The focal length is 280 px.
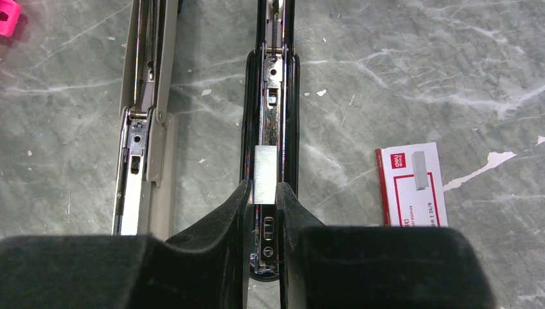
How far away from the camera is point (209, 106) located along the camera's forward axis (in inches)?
7.82

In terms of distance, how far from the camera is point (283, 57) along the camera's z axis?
0.173 metres

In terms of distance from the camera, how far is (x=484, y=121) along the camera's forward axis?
0.663 feet

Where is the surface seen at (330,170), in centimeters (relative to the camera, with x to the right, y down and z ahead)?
(3.7, 1.2, 19.7)

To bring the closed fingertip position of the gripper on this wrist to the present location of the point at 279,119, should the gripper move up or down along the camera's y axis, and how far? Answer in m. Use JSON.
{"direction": "up", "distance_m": 0.039}

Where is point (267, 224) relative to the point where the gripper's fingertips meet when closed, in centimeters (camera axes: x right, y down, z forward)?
(0.0, 2.2, 0.9)

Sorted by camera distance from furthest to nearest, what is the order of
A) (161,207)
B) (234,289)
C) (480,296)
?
(161,207) → (234,289) → (480,296)

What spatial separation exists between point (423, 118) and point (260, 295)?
6.70 inches

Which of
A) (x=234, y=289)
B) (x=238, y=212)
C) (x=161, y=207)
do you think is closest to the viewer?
(x=234, y=289)

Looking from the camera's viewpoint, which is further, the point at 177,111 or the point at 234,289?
the point at 177,111

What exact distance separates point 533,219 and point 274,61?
214 mm

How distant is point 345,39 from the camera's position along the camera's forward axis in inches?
8.03

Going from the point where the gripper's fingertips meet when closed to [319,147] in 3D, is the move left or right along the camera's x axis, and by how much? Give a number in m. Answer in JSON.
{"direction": "right", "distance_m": 0.036}

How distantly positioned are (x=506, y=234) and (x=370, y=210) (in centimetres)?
9.9

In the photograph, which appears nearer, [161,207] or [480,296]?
[480,296]

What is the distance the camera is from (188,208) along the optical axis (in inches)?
7.61

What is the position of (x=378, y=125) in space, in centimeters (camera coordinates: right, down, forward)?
(7.3, -2.0, 20.0)

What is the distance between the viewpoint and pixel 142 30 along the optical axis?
176 mm

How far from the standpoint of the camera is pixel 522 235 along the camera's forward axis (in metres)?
0.197

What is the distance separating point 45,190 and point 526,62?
36.0 centimetres

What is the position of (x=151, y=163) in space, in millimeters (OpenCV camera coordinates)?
(-78, 6, 172)

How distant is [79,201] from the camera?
0.631 ft

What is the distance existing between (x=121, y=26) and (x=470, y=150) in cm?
26.9

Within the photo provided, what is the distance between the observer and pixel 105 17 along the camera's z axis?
7.94 inches

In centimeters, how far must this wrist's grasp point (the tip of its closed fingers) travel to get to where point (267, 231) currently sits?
2.7

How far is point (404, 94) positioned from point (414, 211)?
0.083 meters
